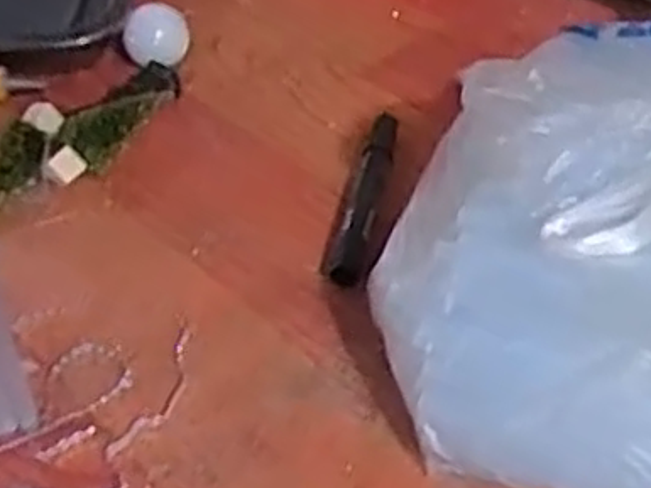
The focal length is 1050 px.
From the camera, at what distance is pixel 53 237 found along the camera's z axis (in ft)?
1.716

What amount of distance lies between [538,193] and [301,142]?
0.671ft

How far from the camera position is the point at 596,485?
14.35 inches

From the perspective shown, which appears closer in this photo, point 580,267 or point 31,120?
point 580,267

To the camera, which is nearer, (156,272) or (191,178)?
(156,272)

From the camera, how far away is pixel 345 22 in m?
0.690

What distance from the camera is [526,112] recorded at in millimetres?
426

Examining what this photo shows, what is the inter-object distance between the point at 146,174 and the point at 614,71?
0.824 feet

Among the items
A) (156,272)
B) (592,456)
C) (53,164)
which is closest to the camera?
(592,456)

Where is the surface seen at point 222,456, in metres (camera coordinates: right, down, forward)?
(-0.041, 0.084, 0.418)

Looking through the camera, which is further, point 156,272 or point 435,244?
point 156,272

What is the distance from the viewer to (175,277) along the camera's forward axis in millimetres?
497

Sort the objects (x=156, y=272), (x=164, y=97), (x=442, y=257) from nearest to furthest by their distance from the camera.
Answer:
(x=442, y=257)
(x=156, y=272)
(x=164, y=97)

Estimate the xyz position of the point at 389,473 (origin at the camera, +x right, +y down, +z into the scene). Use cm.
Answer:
(2.5, 8.9, 40.5)

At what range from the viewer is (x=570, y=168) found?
0.405 metres

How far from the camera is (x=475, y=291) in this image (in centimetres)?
39.7

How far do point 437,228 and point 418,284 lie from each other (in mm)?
26

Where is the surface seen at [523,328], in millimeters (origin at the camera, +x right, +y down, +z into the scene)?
(73, 31, 383)

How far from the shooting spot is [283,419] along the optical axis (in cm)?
43.4

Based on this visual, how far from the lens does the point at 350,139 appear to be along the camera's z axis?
0.586 meters

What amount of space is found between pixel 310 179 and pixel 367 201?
0.149 ft

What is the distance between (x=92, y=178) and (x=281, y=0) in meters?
0.219

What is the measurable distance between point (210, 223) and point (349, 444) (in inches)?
6.08
